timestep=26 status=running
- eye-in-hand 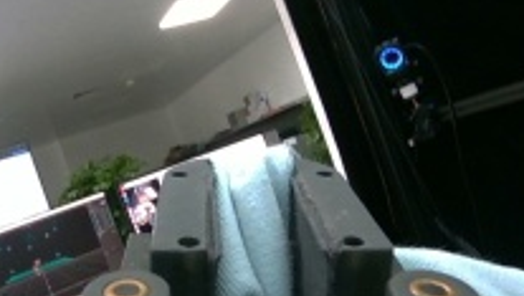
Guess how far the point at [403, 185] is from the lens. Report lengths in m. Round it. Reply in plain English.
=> Seen from the camera, the point at [403, 185] lies at a depth of 1.5 metres.
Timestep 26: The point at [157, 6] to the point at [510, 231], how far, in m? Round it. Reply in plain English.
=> The point at [157, 6] and the point at [510, 231] sit about 4.2 metres from each other.
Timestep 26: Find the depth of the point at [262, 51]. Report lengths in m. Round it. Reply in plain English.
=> The distance from the camera to the point at [262, 51] is 6.6 metres.
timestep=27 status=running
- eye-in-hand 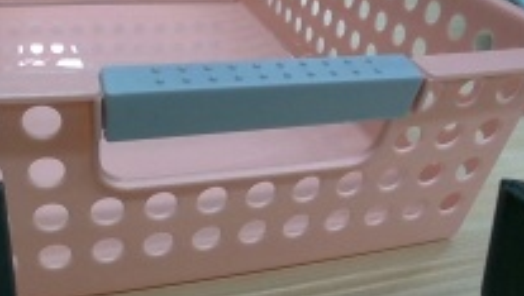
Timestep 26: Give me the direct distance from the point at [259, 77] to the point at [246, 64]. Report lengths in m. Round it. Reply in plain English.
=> The distance of the point at [259, 77] from the point at [246, 64] is about 0.2 metres.
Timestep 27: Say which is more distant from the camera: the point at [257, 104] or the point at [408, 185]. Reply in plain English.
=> Comparing the point at [408, 185] and the point at [257, 104], the more distant object is the point at [408, 185].
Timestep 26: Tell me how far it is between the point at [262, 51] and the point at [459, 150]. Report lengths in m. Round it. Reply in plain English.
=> The Euclidean distance from the point at [262, 51] to the point at [459, 150] measures 5.3 metres.
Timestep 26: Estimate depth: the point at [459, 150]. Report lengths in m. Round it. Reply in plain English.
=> Along the camera's viewing axis, the point at [459, 150] is 1.5 metres out.
